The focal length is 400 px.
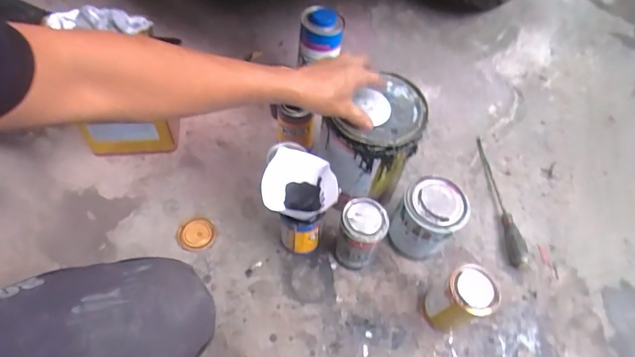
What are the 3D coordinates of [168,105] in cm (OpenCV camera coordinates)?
(-15.3, -7.5, 41.3)

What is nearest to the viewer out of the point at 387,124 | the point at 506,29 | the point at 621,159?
the point at 387,124

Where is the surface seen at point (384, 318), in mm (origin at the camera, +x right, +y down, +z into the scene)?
(111, 231, 663)

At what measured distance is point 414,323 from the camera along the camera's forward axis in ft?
2.160

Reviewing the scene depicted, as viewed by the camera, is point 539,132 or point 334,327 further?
point 539,132

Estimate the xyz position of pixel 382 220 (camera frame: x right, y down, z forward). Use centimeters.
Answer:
(10.0, 6.4, 61.6)

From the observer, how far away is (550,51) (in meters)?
1.062

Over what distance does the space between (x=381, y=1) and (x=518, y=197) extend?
1.969 ft

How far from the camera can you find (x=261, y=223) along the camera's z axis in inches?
29.16

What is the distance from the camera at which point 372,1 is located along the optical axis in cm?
100.5

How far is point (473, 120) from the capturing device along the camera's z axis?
2.998 ft

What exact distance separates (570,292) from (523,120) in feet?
1.280

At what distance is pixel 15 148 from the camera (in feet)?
2.676

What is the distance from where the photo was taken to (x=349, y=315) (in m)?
0.662

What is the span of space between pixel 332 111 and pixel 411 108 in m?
0.176

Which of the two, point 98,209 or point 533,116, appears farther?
point 533,116

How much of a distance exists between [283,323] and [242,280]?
100mm

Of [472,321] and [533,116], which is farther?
[533,116]

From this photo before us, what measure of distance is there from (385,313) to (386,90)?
1.207 ft

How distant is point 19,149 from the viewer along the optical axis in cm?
81.8

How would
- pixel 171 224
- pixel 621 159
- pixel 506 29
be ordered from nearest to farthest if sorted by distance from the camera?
pixel 171 224 < pixel 621 159 < pixel 506 29

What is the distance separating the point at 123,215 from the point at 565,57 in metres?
1.125

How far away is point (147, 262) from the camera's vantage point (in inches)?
18.51
